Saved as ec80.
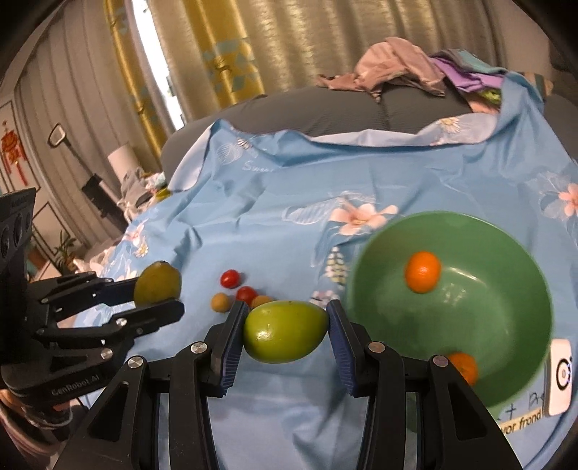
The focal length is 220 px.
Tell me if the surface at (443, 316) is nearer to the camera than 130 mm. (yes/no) No.
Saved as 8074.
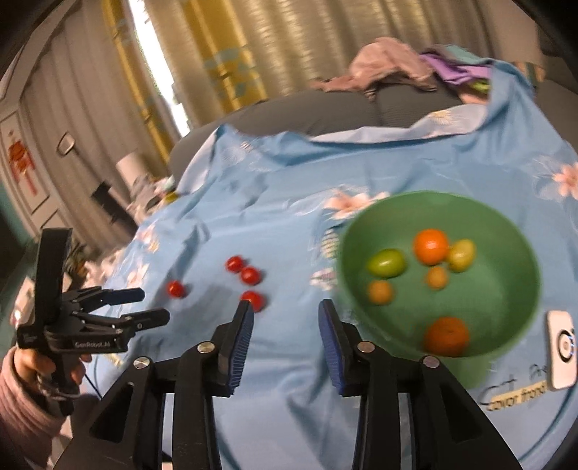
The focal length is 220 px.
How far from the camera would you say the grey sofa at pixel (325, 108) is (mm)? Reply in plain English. The z-distance from the camera to the grey sofa at pixel (325, 108) is 538 mm.
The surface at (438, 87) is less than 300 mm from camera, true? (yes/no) No.
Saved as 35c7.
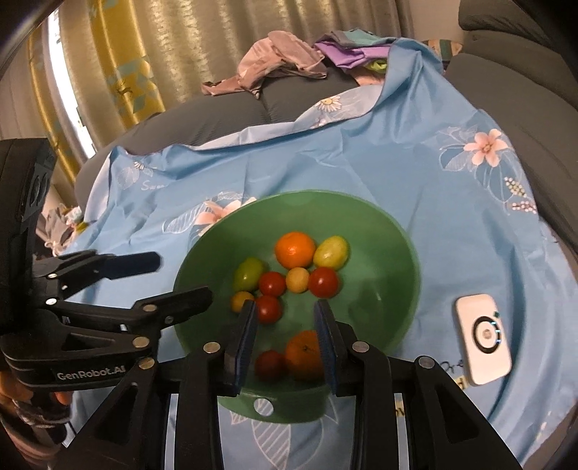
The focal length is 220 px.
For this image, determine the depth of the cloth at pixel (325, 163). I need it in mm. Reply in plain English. Relative to the camera, the cloth at pixel (325, 163) sits at a depth of 414 mm.
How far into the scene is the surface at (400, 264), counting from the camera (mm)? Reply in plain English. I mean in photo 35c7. The range from the camera to the surface at (400, 264) is 166 mm.
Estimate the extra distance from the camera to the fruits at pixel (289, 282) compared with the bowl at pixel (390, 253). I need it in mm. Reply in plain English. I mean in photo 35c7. Seen from the camera, the fruits at pixel (289, 282) lies further off than the bowl at pixel (390, 253) by about 45 mm.
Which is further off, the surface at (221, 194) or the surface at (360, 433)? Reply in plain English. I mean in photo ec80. Of the surface at (221, 194) and the surface at (360, 433), the more remote from the camera is the surface at (221, 194).
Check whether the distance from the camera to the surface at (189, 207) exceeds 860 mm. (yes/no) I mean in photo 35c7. No.
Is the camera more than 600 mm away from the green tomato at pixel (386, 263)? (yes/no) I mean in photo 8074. No.
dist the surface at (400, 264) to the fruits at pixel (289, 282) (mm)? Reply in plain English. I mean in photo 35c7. A straight line from the surface at (400, 264) to the fruits at pixel (289, 282) would be 113 mm long.
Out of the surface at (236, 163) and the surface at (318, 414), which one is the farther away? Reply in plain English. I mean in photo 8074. For the surface at (236, 163) versus the surface at (318, 414), the deeper object is the surface at (236, 163).
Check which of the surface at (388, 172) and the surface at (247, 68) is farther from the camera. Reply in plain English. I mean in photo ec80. As for the surface at (388, 172) and the surface at (247, 68), the farther away is the surface at (247, 68).
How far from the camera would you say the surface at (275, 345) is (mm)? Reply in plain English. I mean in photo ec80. The z-distance from the camera to the surface at (275, 345) is 92 mm.
